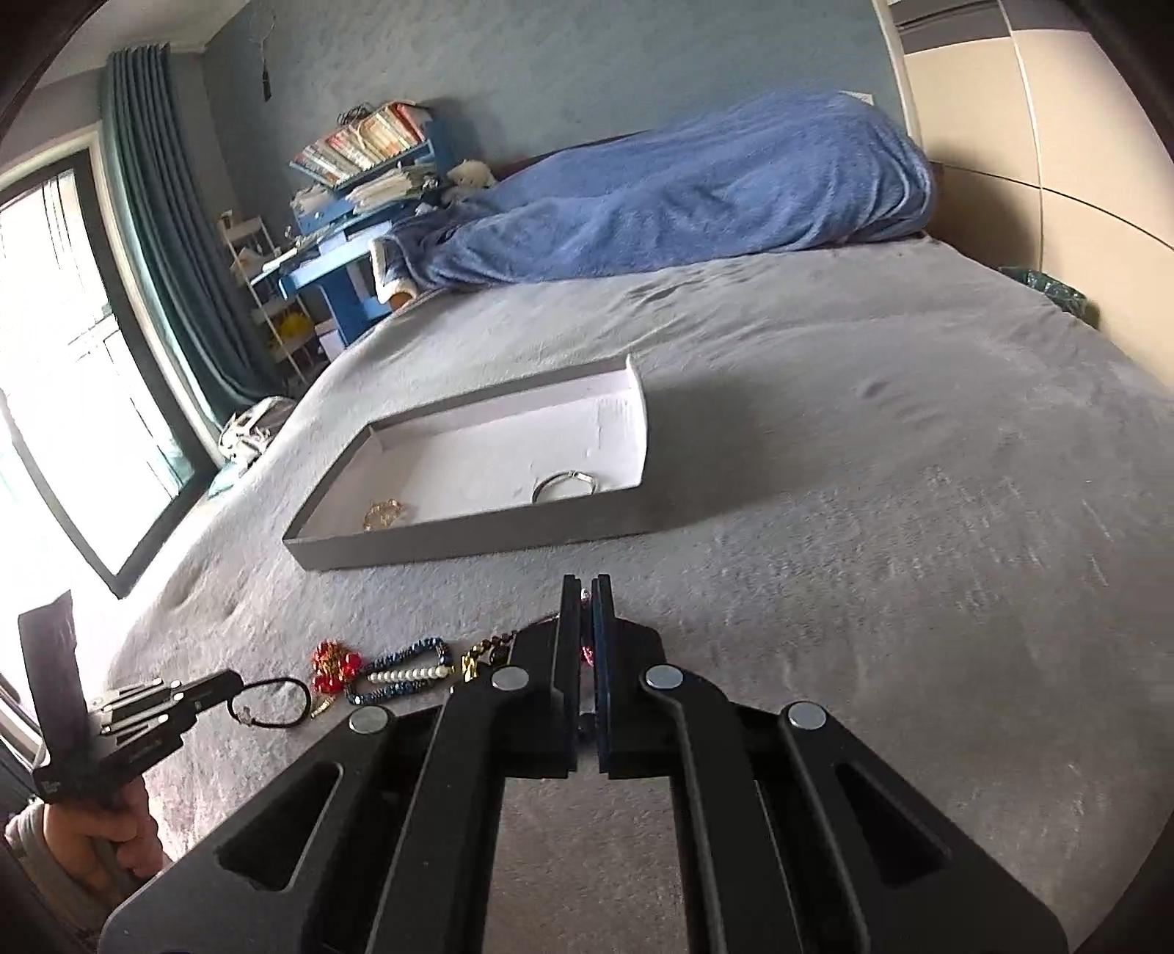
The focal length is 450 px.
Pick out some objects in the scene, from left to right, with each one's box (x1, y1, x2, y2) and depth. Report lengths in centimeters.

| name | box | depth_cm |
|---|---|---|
| blue desk | [278, 219, 397, 345] | 182.5 |
| shallow white box | [284, 357, 653, 569] | 36.1 |
| blue beaded bracelet | [346, 637, 452, 706] | 23.3 |
| gold bracelet | [362, 498, 404, 531] | 35.6 |
| blue blanket | [384, 92, 933, 290] | 73.4 |

